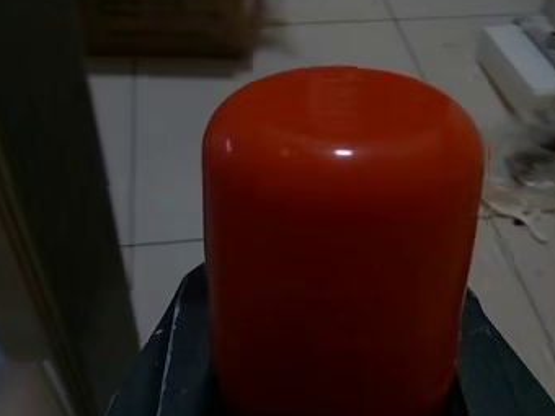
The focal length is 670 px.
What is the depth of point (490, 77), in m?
1.255
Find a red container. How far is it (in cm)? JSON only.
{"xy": [341, 172], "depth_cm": 5.9}
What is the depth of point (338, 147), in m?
0.060
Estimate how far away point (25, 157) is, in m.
0.316
